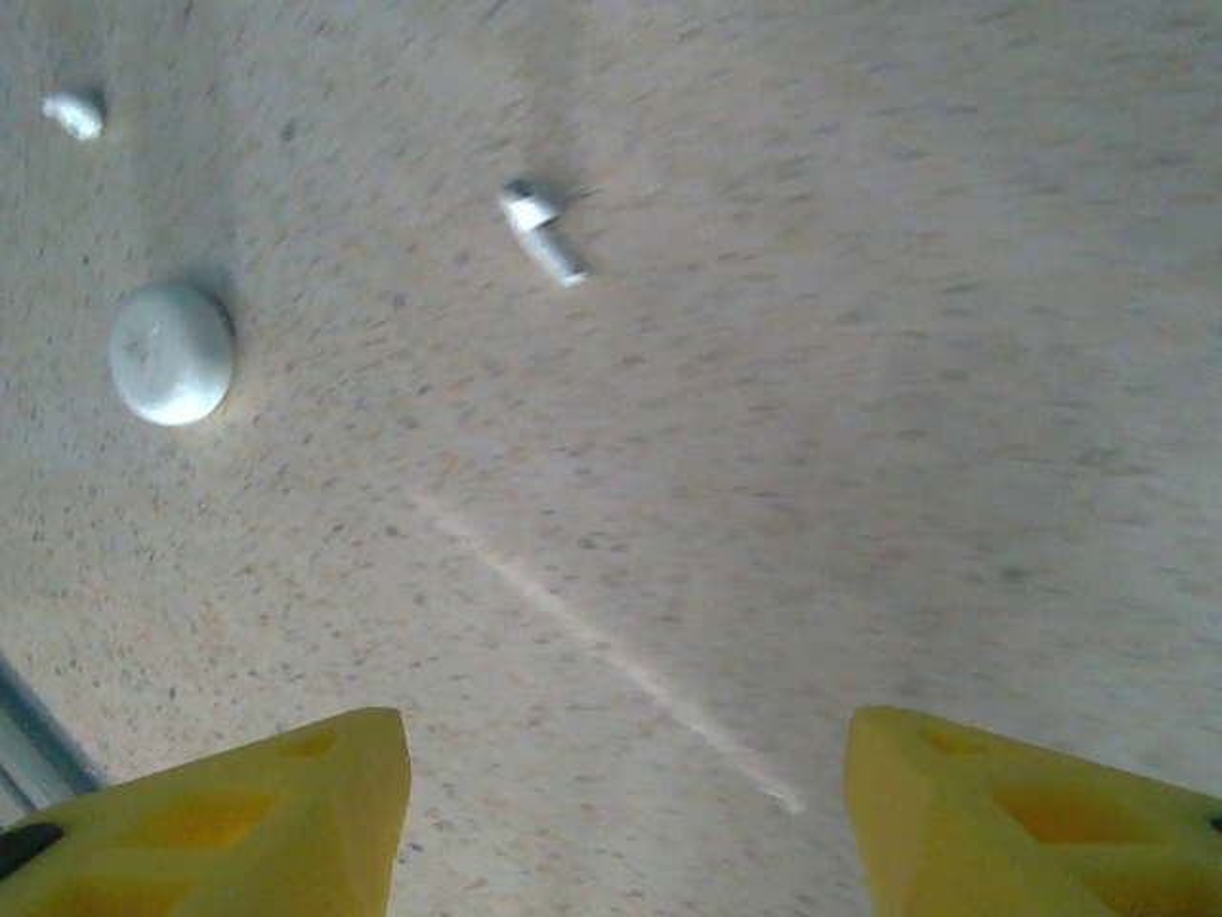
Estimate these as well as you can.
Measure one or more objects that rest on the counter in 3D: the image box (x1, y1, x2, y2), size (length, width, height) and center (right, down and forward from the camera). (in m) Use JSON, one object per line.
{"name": "small silver metal part", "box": [498, 178, 588, 287], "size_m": [0.030, 0.017, 0.016], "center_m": [-0.019, -0.061, 0.206]}

